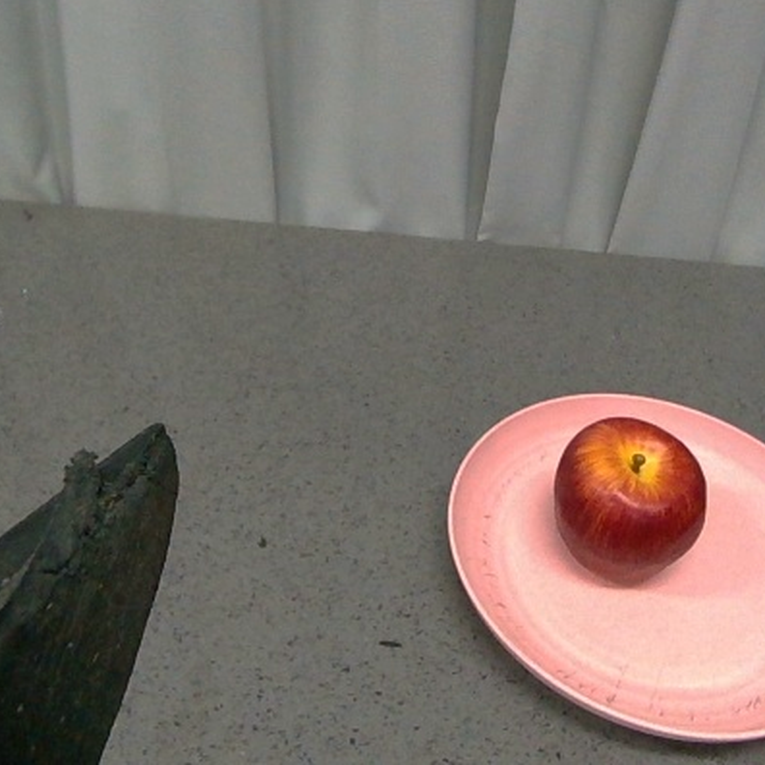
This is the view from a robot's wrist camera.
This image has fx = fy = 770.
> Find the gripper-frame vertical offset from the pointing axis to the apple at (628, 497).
down 20.6 centimetres
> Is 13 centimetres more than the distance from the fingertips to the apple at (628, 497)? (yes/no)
no
